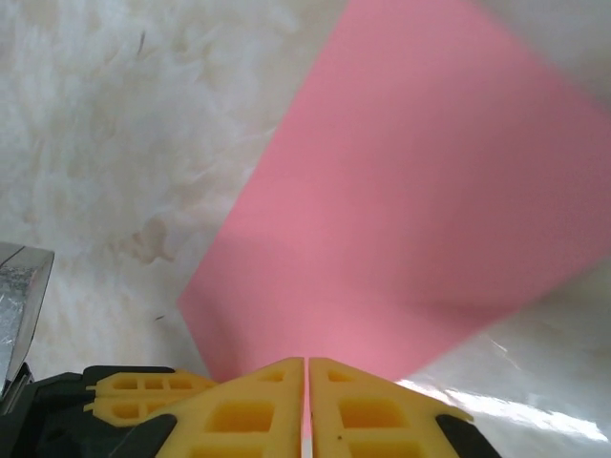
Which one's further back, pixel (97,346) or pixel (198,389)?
pixel (97,346)
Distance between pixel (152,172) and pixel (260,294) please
~10.0 cm
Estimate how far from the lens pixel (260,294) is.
~17.0 cm
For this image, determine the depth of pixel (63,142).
~28.3 cm
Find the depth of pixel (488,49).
~10.4 cm
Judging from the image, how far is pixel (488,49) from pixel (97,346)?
~31.1 cm
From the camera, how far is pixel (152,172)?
~21.2 cm
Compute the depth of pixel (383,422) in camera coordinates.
~7.2 cm
